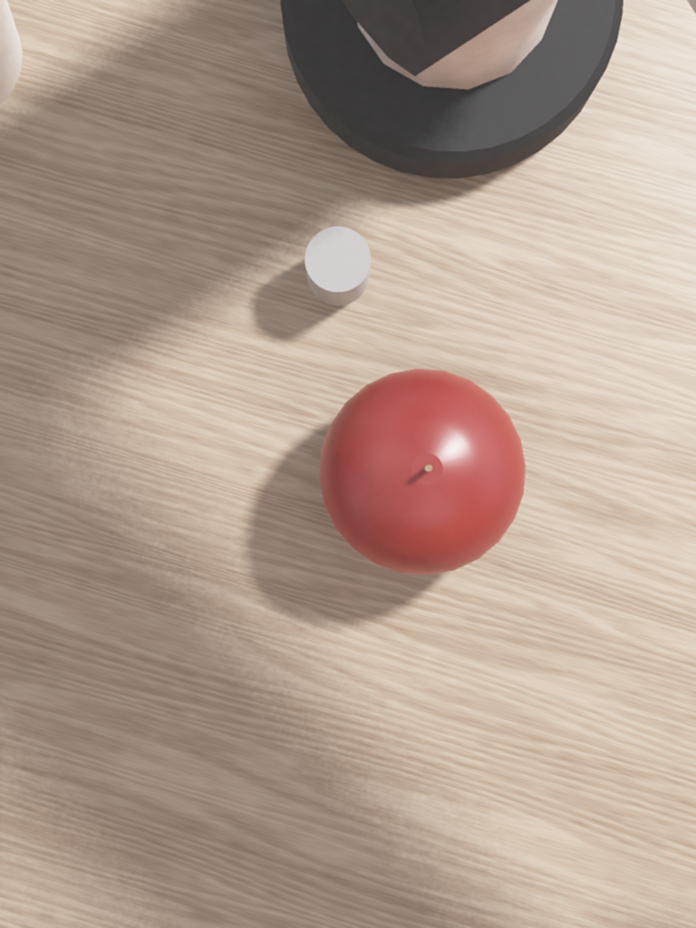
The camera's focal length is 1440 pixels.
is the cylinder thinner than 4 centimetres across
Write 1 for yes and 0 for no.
1
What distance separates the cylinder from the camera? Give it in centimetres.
Roughly 59.2 centimetres
